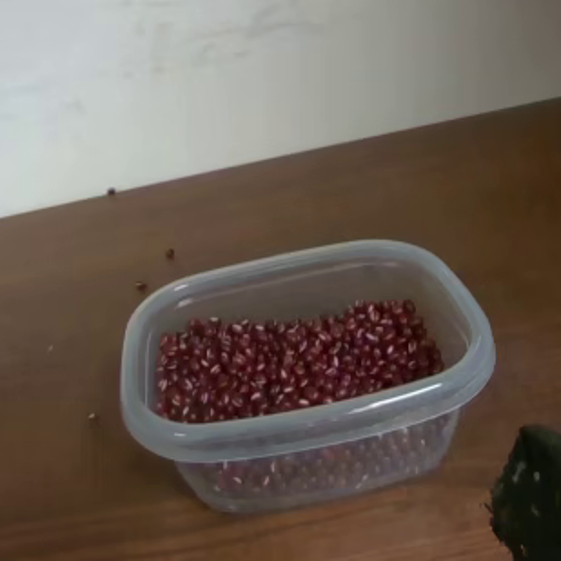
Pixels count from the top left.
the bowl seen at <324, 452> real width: 15 centimeters
